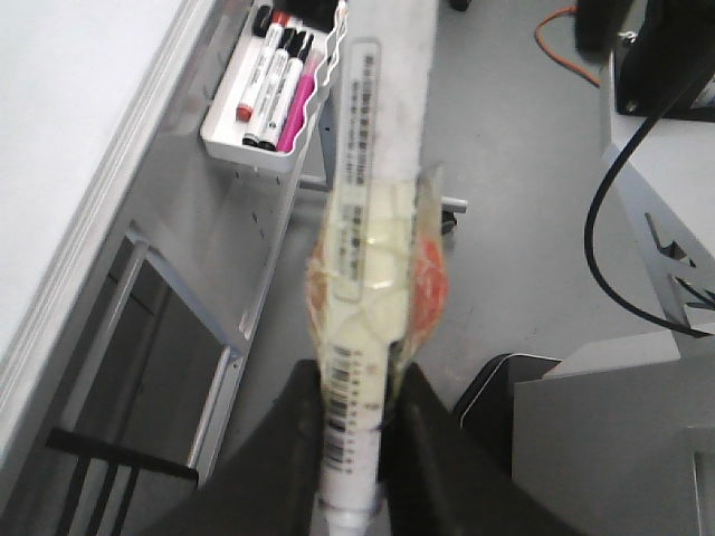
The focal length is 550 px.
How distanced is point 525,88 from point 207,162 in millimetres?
1098

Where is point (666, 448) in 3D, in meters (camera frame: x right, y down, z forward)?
(0.288, 0.189, 0.519)

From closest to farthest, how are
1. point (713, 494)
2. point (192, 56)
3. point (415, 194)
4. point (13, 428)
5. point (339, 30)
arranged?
point (415, 194) → point (13, 428) → point (192, 56) → point (713, 494) → point (339, 30)

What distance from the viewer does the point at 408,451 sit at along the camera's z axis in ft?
0.28

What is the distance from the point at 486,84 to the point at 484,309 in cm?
60.9

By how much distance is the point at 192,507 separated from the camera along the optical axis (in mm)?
66

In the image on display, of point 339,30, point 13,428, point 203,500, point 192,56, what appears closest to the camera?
point 203,500

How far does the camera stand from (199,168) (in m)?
0.49

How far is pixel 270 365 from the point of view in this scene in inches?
42.40

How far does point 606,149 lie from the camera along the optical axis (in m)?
0.42

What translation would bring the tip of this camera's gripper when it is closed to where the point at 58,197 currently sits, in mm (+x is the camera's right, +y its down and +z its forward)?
(-150, -58, 163)

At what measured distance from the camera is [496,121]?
1.35 metres

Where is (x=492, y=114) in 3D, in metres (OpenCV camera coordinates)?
(0.329, -0.323, 1.357)

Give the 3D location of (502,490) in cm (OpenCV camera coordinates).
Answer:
(1.8, 3.1, 7.1)

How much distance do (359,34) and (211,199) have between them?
1.493 feet

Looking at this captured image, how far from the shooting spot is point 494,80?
1405 mm

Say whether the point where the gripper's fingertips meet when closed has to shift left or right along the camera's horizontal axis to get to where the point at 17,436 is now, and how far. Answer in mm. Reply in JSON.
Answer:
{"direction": "left", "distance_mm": 154}

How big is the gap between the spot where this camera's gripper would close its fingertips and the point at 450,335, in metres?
1.02

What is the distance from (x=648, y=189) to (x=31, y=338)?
0.41m

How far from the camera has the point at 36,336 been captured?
0.861 ft

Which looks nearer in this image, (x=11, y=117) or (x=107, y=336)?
(x=11, y=117)

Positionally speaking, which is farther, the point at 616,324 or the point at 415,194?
the point at 616,324

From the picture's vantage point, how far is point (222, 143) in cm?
47.4

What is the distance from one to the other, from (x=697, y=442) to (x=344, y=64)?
0.53 meters

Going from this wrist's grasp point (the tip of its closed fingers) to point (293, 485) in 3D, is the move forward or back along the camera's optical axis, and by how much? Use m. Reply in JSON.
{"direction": "back", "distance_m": 0.045}

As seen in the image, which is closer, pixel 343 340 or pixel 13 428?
pixel 343 340

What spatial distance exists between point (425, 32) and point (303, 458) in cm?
6.8
